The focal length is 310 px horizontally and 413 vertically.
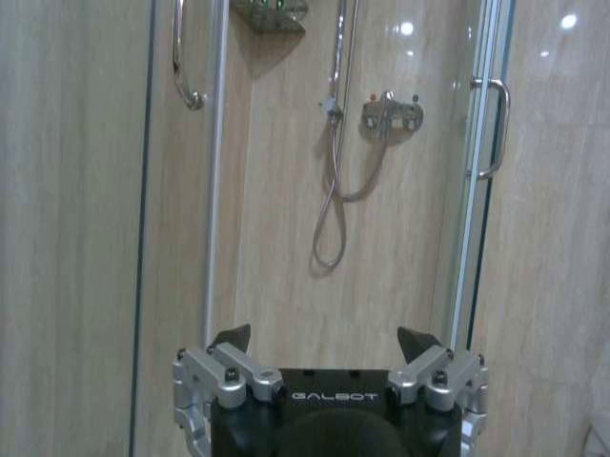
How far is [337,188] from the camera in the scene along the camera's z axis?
1152 mm

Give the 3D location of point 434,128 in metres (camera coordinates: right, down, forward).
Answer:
(0.419, -0.262, 1.049)

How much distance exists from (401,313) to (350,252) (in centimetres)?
24.1

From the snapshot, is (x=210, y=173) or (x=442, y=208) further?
(x=442, y=208)

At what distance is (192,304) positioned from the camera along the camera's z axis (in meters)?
1.047

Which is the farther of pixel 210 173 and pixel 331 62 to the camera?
pixel 331 62

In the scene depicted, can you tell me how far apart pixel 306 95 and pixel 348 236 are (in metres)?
0.436

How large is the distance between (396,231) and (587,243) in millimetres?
550

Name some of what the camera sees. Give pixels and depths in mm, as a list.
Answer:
- shower [333, 190]: 1157 mm

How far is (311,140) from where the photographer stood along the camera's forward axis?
118.2cm

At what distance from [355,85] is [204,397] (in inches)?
43.23

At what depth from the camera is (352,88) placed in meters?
1.135

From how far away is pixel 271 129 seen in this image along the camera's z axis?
4.039ft

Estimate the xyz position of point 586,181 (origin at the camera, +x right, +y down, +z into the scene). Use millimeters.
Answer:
(818, -110, 916)

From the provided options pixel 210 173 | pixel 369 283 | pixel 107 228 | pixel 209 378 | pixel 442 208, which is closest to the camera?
pixel 209 378

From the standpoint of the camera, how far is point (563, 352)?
93.9cm

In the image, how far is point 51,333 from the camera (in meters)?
0.641

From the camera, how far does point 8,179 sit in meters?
0.543
